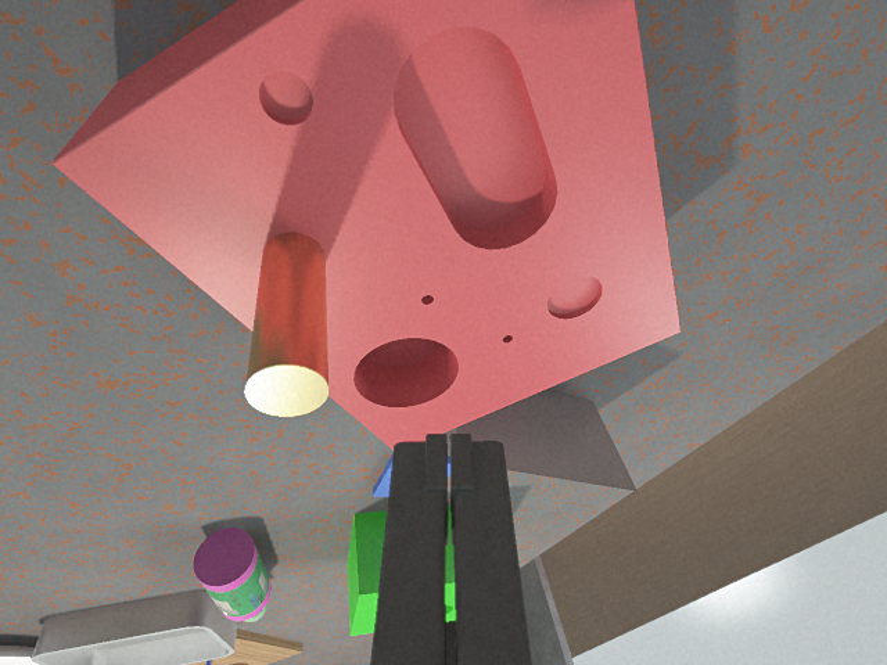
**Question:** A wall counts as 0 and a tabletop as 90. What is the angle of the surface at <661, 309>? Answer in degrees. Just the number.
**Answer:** 90

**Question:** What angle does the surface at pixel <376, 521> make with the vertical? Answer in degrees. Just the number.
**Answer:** 0

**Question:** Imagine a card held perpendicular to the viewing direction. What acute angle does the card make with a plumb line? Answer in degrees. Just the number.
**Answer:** 44

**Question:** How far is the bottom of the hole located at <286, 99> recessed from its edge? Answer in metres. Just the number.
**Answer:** 0.004

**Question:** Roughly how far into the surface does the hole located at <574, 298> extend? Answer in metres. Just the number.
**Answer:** 0.003

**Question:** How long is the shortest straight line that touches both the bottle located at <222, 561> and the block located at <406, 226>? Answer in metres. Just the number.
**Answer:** 0.240

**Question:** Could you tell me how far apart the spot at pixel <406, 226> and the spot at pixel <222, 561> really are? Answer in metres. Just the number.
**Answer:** 0.393

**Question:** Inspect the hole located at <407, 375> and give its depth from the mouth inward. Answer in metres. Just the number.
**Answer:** 0.029

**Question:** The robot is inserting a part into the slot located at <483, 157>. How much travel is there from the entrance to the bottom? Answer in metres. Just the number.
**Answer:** 0.014

